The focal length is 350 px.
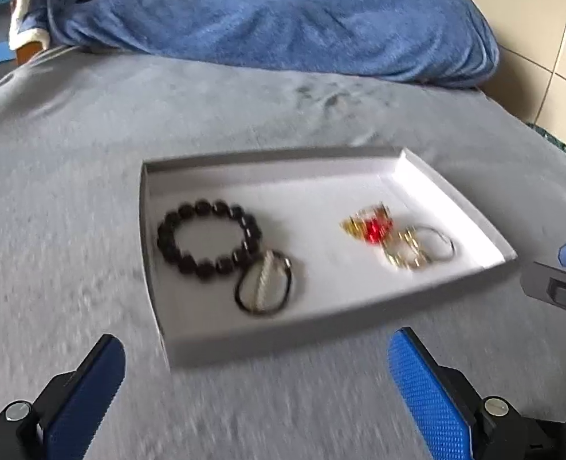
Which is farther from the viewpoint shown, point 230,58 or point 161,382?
point 230,58

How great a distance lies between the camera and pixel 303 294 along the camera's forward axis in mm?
248

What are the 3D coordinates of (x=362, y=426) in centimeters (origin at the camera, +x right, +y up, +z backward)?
(4.8, -11.2, -17.7)

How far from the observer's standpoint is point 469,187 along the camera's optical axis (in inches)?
17.27

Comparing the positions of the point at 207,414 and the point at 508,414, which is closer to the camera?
the point at 508,414

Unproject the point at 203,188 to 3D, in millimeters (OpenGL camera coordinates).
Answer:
(-76, 40, -330)

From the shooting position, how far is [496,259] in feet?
0.933

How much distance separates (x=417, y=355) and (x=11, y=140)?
1.655 ft

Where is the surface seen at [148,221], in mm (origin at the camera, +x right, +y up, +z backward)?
(-105, 7, -261)

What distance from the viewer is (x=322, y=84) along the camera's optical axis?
71.3 centimetres

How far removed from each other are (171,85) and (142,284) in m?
0.468

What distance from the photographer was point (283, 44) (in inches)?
31.88

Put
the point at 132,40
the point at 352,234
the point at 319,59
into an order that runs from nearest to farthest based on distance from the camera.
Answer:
the point at 352,234, the point at 132,40, the point at 319,59

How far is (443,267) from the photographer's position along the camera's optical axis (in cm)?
29.2

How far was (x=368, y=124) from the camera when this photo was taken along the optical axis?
0.539m

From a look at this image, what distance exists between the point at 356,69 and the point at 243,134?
1.842 ft

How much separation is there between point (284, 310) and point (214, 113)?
0.347 meters

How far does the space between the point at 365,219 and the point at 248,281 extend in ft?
0.417

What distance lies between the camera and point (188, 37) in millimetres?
765

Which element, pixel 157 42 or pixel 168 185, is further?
pixel 157 42

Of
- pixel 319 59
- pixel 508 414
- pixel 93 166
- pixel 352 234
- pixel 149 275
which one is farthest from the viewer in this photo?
pixel 319 59

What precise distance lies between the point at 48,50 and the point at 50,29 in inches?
2.38

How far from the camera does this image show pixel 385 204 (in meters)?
0.355
